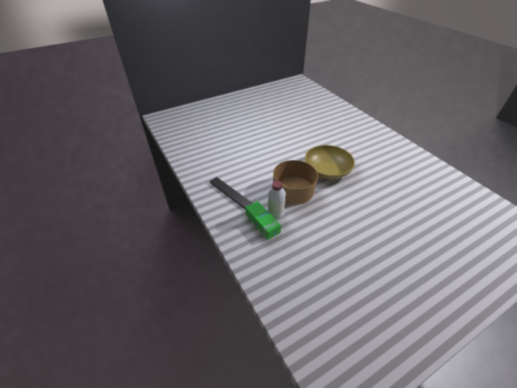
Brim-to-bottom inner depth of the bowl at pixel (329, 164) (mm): 44
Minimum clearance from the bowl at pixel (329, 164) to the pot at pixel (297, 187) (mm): 14
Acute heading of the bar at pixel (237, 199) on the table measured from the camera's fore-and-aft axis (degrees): 45
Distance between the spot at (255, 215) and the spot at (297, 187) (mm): 215
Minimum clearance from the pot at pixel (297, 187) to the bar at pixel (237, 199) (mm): 83
